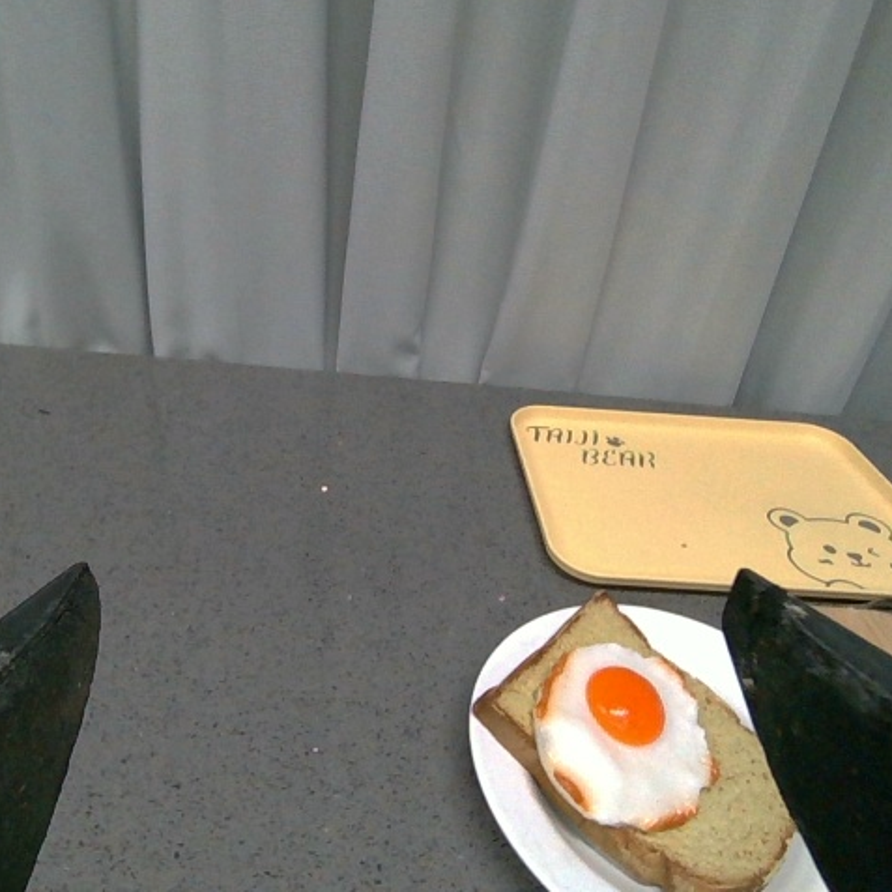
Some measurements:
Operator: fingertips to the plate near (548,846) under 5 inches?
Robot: no
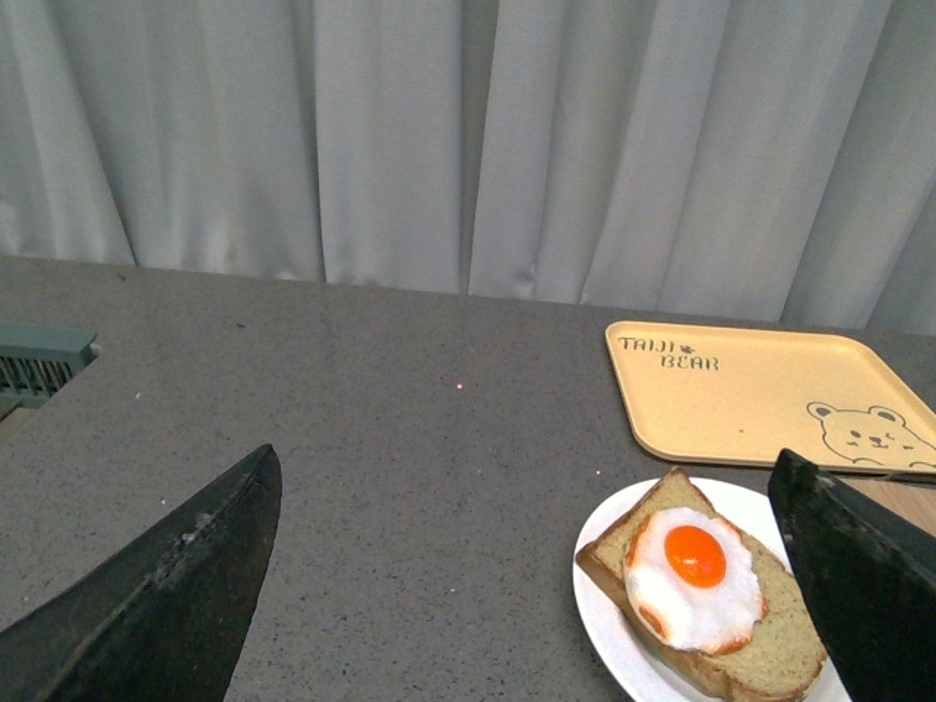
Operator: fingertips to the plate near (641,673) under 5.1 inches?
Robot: no
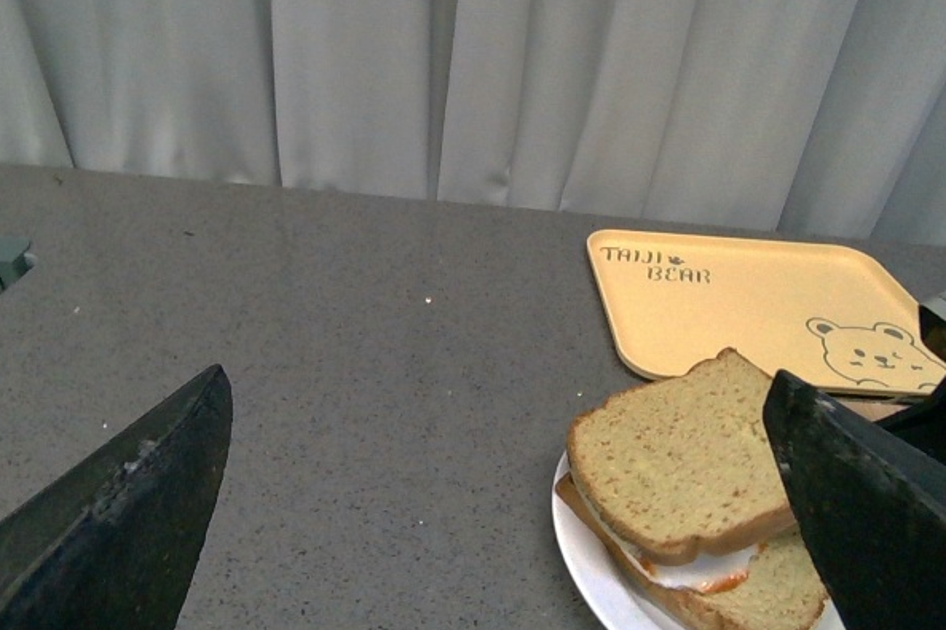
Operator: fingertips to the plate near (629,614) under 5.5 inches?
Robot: no
